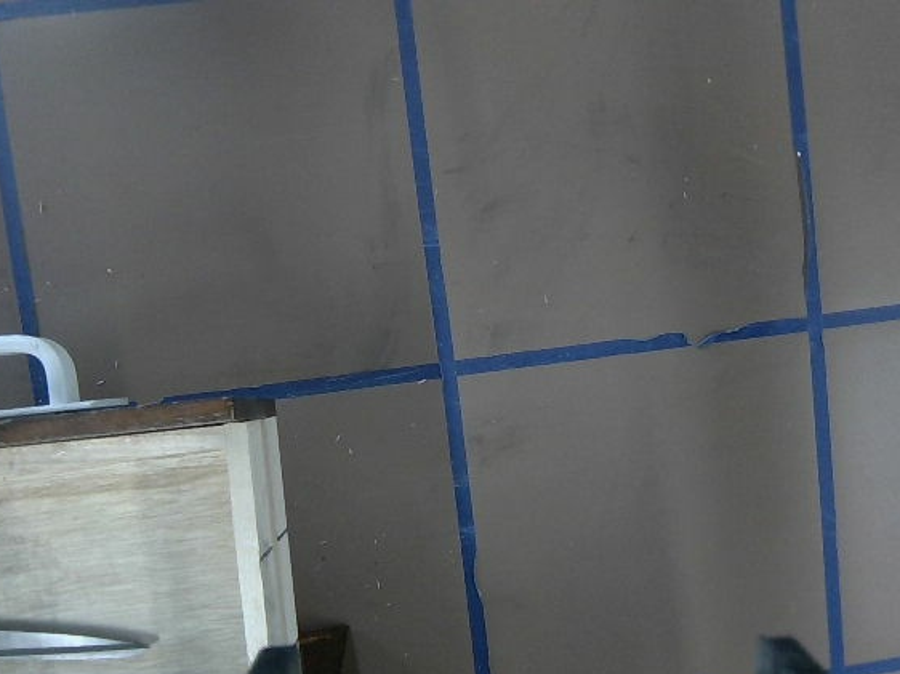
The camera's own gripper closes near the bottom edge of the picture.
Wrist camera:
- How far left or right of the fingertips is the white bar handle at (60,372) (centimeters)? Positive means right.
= -18.1
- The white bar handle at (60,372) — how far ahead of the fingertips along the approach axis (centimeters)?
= 14.9
